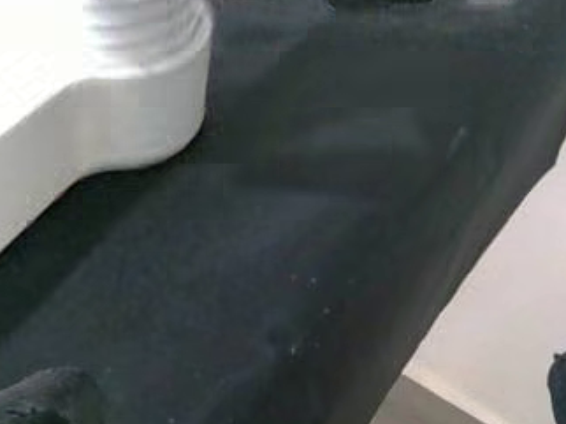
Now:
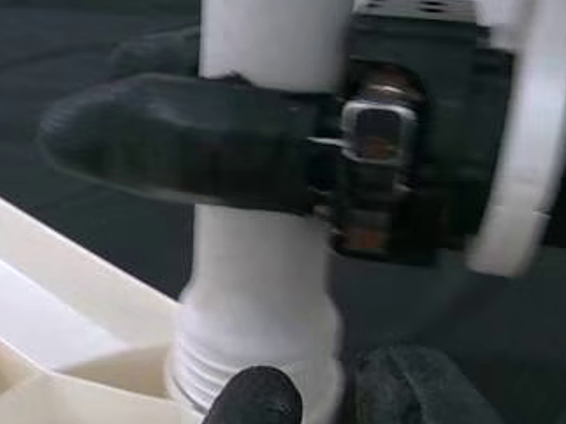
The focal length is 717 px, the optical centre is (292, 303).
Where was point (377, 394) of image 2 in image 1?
on the gripper
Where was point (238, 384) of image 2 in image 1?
on the gripper
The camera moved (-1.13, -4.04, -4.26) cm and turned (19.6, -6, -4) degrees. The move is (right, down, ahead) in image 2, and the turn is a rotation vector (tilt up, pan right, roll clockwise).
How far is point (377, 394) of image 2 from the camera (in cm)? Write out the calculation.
Same point in image 1: it moves with the camera, so can't triangulate
Estimated depth ≈ 9.0 cm
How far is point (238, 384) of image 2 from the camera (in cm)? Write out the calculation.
Same point in image 1: it moves with the camera, so can't triangulate
Estimated depth ≈ 9.3 cm
